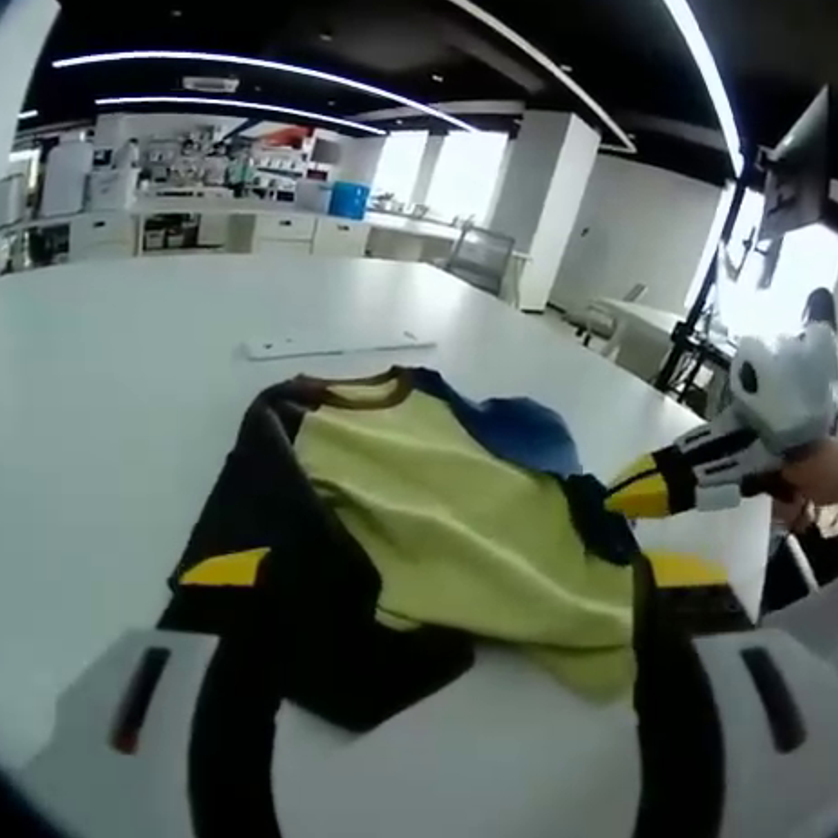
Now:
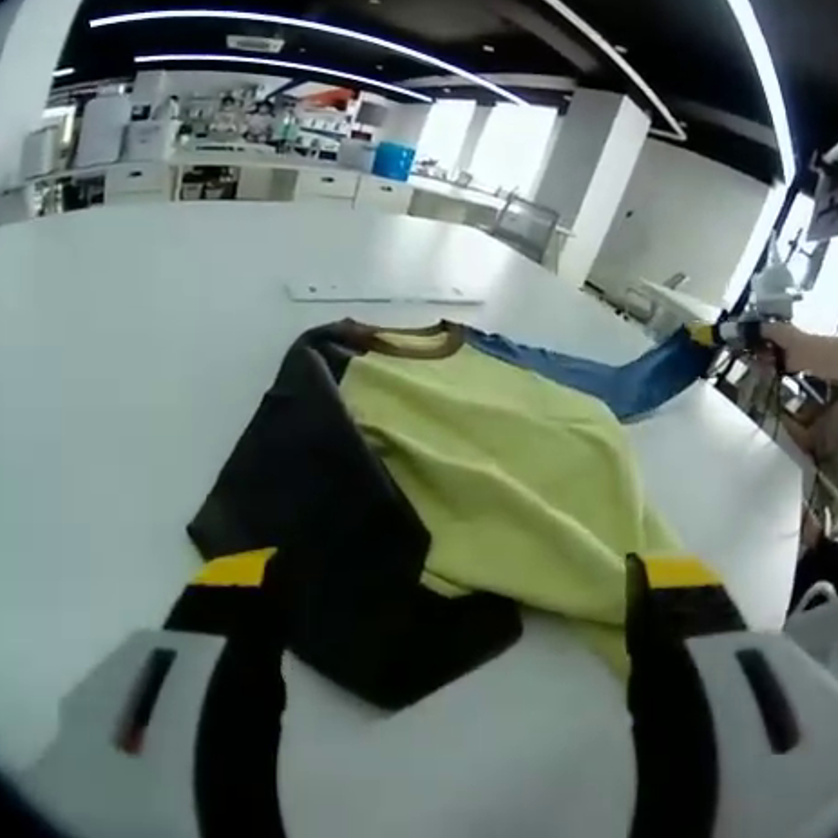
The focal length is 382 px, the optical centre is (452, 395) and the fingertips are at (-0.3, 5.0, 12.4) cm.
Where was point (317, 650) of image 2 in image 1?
[286, 678]
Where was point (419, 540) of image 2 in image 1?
[371, 580]
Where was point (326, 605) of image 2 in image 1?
[292, 640]
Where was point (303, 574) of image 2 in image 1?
[270, 615]
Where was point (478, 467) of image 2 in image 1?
[425, 512]
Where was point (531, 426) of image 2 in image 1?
[477, 468]
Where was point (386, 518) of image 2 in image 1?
[340, 561]
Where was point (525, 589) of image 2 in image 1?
[476, 621]
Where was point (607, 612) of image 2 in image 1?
[562, 637]
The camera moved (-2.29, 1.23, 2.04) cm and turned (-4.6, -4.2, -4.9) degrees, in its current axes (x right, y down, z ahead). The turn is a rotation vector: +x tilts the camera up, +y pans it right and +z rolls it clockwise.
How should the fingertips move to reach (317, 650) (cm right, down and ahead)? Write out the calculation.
Same point in image 1: (286, 678)
Lens distortion: too large to triangulate
Depth by eye: about 13.2 cm
Right of the camera: about -6.0 cm
Down from the camera: about 11.2 cm
From the fingertips = (right, down, depth) - fingertips = (-6.0, 11.2, 13.2) - (-0.3, 5.0, 12.4) = (-5.7, 6.2, 0.8) cm
Would the fingertips close on that exact spot? no
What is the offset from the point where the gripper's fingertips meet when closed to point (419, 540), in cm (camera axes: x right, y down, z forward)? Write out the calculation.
Same point in image 1: (371, 580)
Lens distortion: too large to triangulate
Depth by eye: about 19.3 cm
Right of the camera: about -1.8 cm
Down from the camera: about 7.7 cm
From the fingertips = (right, down, depth) - fingertips = (-1.8, 7.7, 19.3) - (-0.3, 5.0, 12.4) = (-1.5, 2.7, 6.9) cm
Would the fingertips close on that exact spot? no
